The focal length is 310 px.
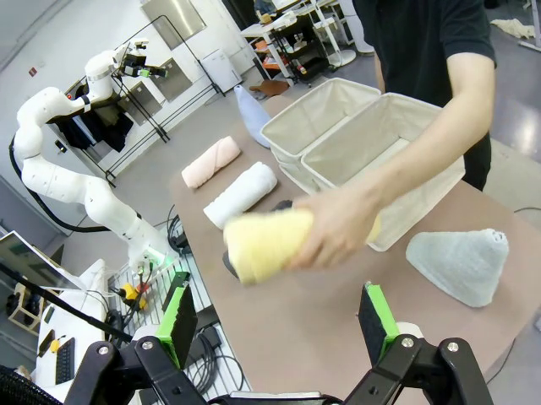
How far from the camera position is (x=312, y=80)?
3.12 metres

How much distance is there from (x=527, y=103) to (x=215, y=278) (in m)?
2.39

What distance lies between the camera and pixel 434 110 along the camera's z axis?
0.55m

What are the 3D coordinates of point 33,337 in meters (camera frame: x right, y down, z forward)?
(-2.564, 1.386, 2.384)

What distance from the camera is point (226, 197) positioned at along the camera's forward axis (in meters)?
0.81

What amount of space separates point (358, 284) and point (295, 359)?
18.2cm

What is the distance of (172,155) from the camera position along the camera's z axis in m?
3.67

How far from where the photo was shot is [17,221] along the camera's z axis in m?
3.60

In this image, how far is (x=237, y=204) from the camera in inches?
31.43

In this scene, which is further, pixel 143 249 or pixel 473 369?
pixel 143 249

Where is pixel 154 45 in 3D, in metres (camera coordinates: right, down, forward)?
(-1.619, -2.279, 3.632)

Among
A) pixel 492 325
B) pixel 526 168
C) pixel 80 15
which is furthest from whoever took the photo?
pixel 80 15

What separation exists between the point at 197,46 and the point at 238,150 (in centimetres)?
368.8

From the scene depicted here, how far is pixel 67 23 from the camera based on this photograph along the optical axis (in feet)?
9.33

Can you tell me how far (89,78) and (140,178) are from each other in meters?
3.00

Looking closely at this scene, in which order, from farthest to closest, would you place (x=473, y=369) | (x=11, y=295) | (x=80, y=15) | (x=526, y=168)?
(x=80, y=15) > (x=11, y=295) > (x=526, y=168) > (x=473, y=369)

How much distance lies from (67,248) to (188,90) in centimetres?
296.9

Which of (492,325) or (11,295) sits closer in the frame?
(492,325)

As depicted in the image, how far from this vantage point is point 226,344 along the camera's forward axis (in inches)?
30.21

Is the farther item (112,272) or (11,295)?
(11,295)

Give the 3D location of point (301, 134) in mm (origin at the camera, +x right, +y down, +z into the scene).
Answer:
(88, -218, 868)

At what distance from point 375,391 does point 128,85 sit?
14.994 feet

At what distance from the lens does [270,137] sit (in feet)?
2.72
